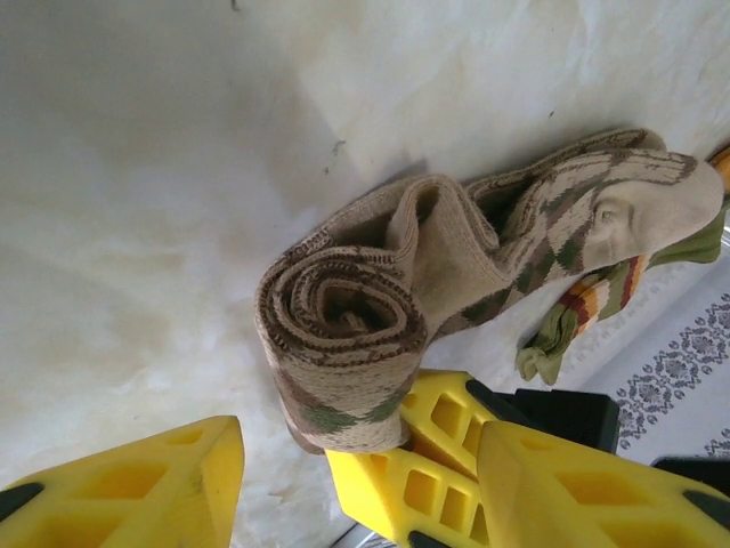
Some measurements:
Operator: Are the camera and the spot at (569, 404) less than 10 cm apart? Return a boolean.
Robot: False
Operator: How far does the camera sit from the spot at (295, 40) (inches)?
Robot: Looks like 3.0 in.
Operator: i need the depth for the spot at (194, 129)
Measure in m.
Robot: Maybe 0.076 m.
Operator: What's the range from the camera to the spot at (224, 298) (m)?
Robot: It's about 0.107 m away.
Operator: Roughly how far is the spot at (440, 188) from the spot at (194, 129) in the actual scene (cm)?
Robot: The distance is about 5.9 cm.
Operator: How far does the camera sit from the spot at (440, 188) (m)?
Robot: It's 0.110 m away.
